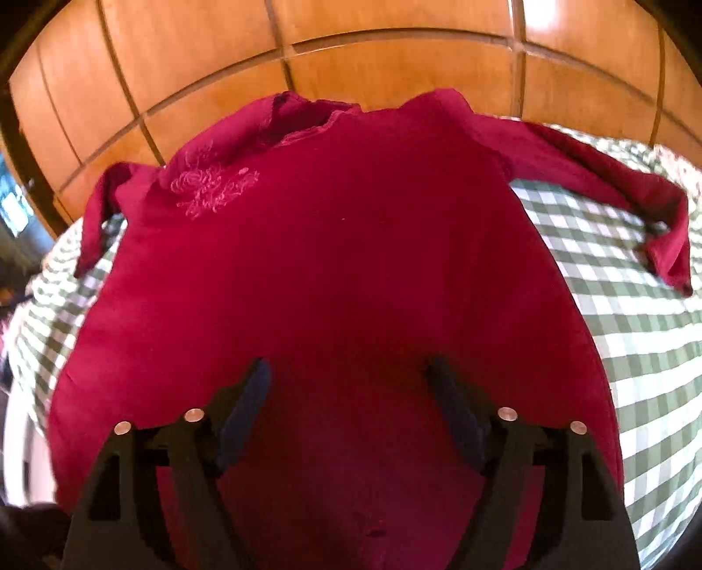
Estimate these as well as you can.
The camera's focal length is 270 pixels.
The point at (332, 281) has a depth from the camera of 0.14 metres.
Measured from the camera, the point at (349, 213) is 0.17 metres away.
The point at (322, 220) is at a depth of 0.17 metres.
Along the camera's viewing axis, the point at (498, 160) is 0.18 metres out.
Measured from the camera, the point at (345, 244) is 0.15 metres away.
